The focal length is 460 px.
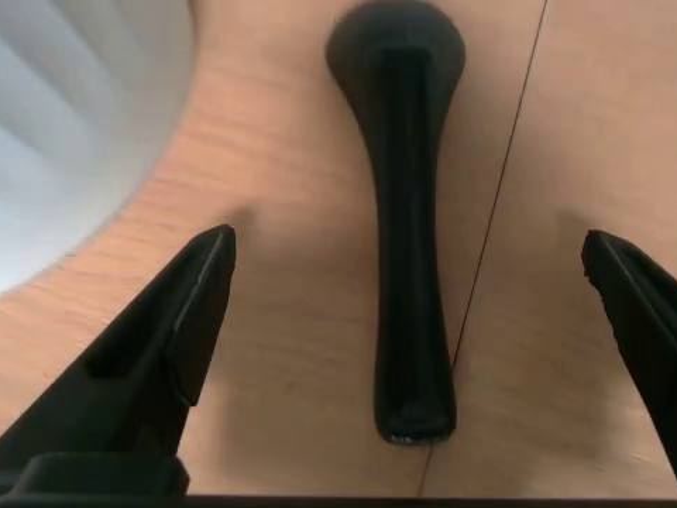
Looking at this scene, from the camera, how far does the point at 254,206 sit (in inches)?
6.35

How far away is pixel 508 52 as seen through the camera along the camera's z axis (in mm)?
182

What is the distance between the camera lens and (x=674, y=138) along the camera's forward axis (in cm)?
16.7

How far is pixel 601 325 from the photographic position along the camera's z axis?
0.144 metres

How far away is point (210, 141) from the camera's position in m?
0.167

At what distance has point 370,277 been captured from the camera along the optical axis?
0.152 m

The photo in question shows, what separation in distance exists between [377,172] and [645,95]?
0.397ft

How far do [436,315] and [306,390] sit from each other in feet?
0.149

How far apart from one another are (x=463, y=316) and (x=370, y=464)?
0.053m

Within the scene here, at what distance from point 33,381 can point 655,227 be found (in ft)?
0.686

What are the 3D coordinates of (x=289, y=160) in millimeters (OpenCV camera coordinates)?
(-17, -33, 165)

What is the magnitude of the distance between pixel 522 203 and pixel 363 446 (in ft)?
0.323

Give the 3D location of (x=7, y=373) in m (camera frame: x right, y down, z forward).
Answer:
(-0.099, 0.036, 0.147)

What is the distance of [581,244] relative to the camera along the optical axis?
15.4 cm

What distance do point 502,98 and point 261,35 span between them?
9.5 centimetres

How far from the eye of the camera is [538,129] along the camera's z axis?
0.173m

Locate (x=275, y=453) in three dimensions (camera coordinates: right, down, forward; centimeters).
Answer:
(-1.8, 5.8, 13.5)

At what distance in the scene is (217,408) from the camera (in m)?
0.140
